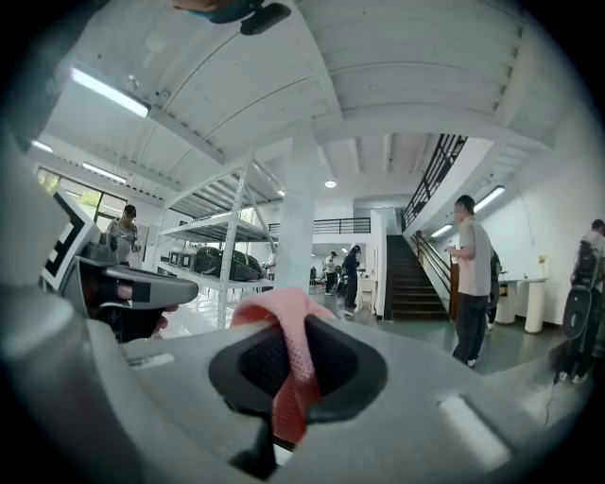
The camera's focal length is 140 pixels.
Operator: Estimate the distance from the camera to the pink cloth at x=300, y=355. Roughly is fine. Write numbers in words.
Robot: eight centimetres
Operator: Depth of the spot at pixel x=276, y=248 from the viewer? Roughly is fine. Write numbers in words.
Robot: one hundred twenty centimetres
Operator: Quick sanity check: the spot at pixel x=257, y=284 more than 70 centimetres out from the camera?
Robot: yes
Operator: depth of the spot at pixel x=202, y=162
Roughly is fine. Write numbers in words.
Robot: two hundred fourteen centimetres
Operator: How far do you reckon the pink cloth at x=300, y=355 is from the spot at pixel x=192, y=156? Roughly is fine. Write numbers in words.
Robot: three hundred twenty-six centimetres
